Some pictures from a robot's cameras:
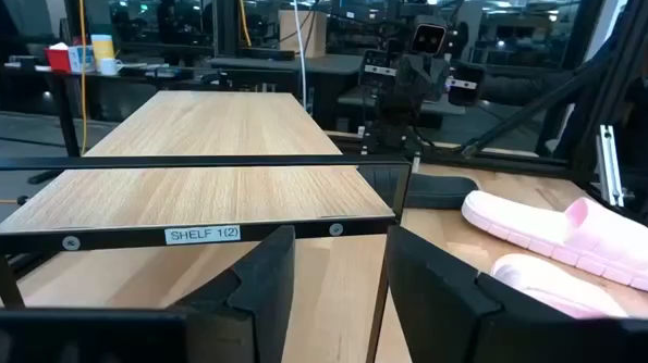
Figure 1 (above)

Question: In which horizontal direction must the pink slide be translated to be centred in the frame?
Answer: left

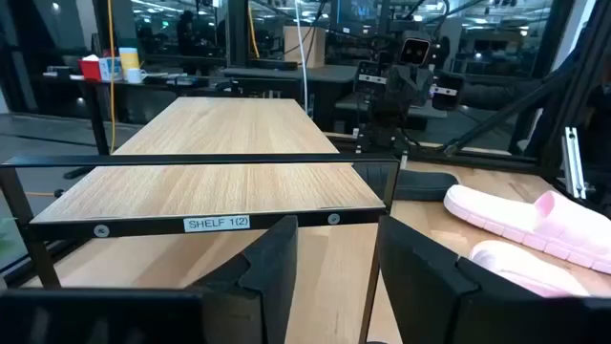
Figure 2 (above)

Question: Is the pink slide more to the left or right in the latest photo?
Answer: right

